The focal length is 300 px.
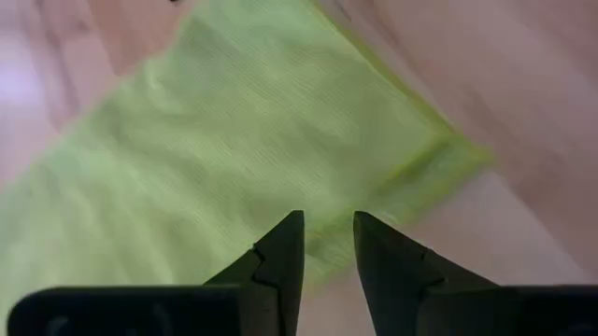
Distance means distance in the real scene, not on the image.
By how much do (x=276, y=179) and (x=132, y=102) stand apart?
0.104 m

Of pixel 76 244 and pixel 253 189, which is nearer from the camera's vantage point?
pixel 253 189

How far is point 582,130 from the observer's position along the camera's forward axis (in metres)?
0.103

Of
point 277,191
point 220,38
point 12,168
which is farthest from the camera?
point 12,168

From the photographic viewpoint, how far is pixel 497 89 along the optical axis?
11.4 cm

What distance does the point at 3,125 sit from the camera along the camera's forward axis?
0.679 feet

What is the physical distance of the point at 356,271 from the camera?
0.383 ft

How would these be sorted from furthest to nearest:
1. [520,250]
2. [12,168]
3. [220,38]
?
[12,168]
[220,38]
[520,250]

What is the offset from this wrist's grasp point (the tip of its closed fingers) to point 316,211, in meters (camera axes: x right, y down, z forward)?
(-0.004, -0.003, 0.015)

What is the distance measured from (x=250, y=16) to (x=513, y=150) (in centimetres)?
13.4

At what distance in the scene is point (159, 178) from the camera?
0.155 metres

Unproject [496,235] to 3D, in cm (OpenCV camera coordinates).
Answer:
(6.8, 2.2, 10.4)

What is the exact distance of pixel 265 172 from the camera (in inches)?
5.34

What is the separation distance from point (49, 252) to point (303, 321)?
0.503 ft

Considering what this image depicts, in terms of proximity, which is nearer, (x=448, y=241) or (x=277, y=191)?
(x=448, y=241)

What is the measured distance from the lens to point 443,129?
116 mm

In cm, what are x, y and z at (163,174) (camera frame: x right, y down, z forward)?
(-7.1, 0.1, 15.4)

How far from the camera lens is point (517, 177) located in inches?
4.17

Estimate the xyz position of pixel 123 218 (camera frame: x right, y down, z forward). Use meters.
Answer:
(-0.094, 0.025, 0.158)

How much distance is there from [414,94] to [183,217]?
0.388 feet

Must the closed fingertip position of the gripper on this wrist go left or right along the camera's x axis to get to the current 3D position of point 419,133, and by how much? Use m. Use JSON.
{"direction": "right", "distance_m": 0.036}

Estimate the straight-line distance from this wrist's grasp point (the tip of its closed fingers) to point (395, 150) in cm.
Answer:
4.0

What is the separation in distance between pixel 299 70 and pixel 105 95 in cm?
12.5

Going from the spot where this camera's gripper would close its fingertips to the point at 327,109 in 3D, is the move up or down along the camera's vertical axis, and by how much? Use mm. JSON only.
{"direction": "up", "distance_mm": 46}

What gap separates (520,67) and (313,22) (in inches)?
3.50

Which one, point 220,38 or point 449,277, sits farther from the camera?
point 220,38

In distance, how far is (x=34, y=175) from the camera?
7.37 inches
